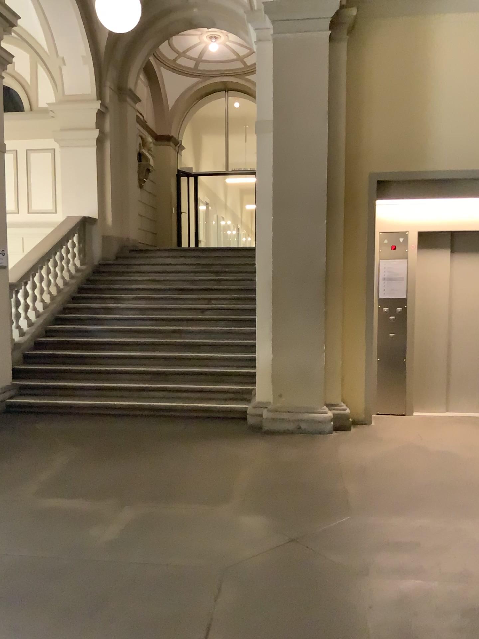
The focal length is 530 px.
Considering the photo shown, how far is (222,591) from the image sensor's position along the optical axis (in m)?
2.66

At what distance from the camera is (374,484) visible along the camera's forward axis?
400 cm

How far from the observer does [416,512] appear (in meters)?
3.54

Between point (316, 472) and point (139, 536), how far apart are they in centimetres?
162

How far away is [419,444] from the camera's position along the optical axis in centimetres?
493

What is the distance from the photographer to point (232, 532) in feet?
10.8

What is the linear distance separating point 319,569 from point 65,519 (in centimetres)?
166

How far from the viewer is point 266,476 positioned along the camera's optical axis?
417 cm

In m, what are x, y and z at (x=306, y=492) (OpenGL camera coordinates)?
(0.50, -1.31, -3.88)

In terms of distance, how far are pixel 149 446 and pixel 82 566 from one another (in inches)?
78.7

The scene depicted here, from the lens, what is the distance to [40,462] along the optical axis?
14.6 ft

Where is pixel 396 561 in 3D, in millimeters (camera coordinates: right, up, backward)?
(871, -1371, -2930)

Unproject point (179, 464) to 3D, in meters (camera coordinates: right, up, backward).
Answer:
(-0.49, -1.27, -4.45)

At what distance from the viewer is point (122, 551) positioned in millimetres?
3045

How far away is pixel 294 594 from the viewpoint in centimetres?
264
